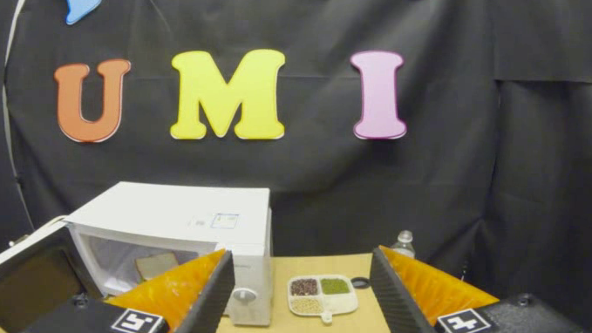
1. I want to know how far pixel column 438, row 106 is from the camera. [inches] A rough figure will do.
Approximately 31 in.
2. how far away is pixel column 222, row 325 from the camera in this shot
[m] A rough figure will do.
Approximately 0.48 m.
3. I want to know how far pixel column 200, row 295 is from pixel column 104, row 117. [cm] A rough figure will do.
Approximately 87 cm.
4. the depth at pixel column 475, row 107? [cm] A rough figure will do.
Approximately 80 cm.
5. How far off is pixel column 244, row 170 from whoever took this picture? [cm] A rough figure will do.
Approximately 82 cm.
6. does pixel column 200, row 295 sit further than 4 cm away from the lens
Yes.
